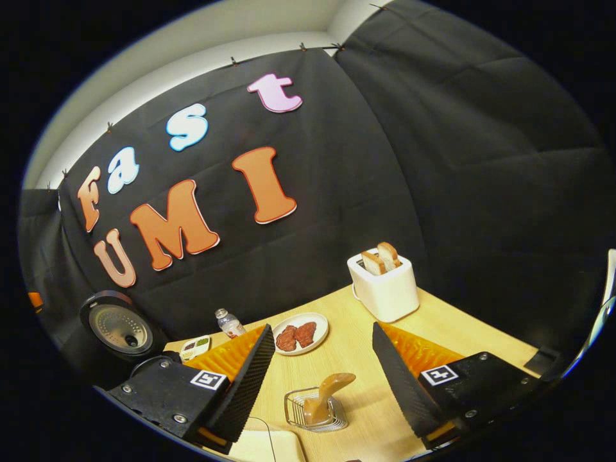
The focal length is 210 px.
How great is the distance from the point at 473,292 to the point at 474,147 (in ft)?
2.098

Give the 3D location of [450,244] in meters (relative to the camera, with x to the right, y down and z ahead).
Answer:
(0.578, 0.060, 0.688)

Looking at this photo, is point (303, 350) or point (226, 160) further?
point (226, 160)

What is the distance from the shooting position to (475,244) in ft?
1.863

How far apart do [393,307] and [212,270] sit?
2.163ft

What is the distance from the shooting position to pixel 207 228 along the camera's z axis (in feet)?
2.341

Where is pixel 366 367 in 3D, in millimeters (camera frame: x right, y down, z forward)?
(119, 328, 333)

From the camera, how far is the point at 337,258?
818mm

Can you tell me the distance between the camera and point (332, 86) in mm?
718

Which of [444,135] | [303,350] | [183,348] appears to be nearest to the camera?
[303,350]

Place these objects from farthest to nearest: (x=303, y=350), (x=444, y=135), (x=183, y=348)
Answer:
(x=183, y=348) > (x=444, y=135) > (x=303, y=350)

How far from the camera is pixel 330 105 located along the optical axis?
2.394 feet

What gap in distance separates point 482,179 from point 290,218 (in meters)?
0.710

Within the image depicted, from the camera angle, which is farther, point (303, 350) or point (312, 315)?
point (312, 315)

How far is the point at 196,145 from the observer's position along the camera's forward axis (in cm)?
66.7

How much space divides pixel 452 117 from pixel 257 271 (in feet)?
3.176

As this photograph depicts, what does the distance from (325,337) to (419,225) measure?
26.99 inches

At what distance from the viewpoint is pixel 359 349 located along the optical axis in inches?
15.77

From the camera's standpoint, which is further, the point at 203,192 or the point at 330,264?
the point at 330,264

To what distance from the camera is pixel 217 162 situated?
2.277ft

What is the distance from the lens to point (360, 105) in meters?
0.748

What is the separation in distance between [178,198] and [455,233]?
1.087 meters

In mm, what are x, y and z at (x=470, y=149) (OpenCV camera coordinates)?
(523, -307, 460)
